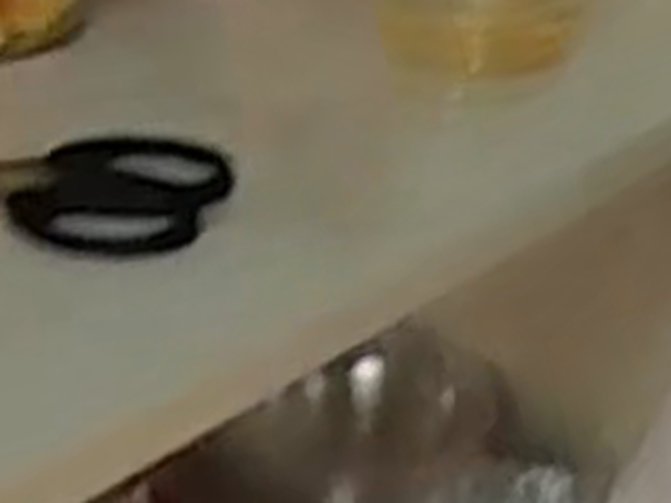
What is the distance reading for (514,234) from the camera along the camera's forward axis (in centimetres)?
47.2

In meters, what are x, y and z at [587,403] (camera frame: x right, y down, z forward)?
(0.109, 0.065, 0.723)

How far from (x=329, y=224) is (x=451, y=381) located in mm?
264

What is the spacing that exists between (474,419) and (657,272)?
100mm

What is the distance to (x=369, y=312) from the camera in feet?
1.425

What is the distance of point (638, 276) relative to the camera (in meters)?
0.683

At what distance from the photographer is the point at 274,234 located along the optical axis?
45.1cm

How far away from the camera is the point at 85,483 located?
1.224 ft

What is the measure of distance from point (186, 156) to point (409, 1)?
0.102 m

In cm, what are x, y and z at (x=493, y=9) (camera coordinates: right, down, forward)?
(4.9, -7.6, 52.3)

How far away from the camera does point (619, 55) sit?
1.820ft

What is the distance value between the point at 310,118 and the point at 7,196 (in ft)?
0.340

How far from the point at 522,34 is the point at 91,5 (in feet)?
0.469

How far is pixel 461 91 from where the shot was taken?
0.527 m

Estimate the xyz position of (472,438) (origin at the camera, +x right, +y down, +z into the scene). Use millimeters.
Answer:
(57, 78, 708)

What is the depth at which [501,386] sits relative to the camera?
720 millimetres

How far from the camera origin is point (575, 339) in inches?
27.70
